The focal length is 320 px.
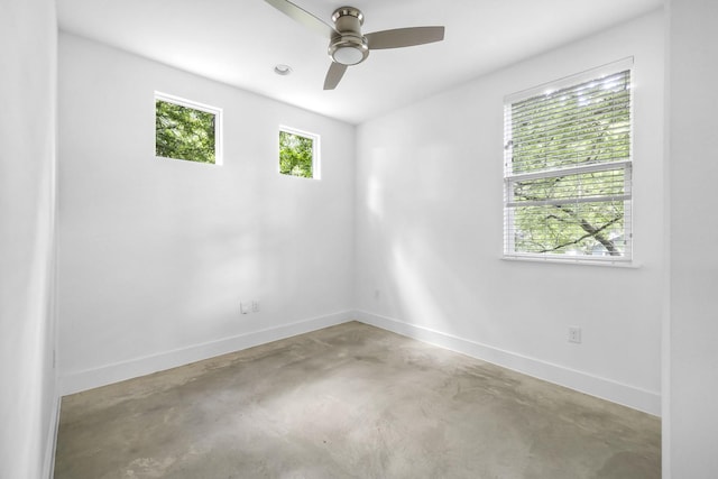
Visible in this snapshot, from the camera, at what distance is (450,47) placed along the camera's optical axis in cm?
261

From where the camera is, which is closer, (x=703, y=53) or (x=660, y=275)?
(x=703, y=53)

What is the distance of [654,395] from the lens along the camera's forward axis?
86.1 inches

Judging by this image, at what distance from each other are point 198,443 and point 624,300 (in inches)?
118

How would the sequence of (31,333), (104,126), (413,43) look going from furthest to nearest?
(104,126) → (413,43) → (31,333)

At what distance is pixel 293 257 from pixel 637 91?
11.2 ft

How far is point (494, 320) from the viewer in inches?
120

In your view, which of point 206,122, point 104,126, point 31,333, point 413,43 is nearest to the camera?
point 31,333

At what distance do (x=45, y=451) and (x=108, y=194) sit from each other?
5.99ft

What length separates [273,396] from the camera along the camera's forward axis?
7.98 feet

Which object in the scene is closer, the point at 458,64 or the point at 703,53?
the point at 703,53

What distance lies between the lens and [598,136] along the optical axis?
8.01 feet

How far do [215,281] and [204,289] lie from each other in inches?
5.2

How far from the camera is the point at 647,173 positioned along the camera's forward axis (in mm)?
2221

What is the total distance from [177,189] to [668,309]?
344cm

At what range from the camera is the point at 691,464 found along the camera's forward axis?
1229 mm

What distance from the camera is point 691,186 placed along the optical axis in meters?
1.24

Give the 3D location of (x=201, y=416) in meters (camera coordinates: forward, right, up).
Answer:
(2.16, -1.06, -1.19)

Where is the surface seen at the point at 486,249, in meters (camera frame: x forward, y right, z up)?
(3.11, 1.23, -0.10)

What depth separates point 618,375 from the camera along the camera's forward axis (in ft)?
7.69

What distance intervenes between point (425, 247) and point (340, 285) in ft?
4.45

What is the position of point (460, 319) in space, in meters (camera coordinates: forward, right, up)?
(3.31, 1.05, -0.82)

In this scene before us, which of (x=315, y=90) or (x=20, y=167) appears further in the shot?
(x=315, y=90)
